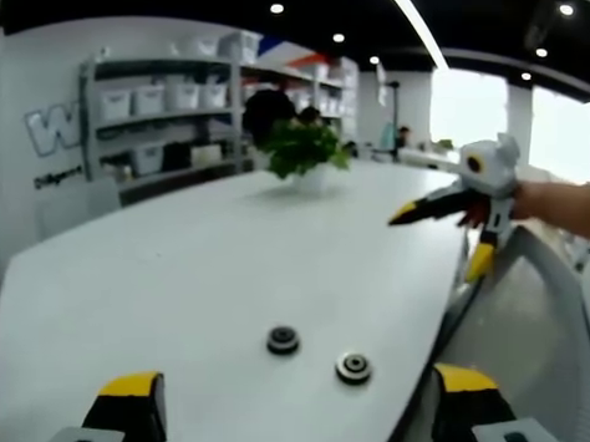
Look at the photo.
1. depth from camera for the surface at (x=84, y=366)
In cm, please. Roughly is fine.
about 25 cm
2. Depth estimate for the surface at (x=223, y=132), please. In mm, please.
about 3010 mm
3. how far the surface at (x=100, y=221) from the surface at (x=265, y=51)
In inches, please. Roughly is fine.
about 135 in
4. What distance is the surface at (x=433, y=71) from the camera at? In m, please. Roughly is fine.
about 4.20 m
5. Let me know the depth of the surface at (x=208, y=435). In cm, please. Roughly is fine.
about 20 cm
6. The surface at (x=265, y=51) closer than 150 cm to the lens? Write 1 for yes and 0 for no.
0
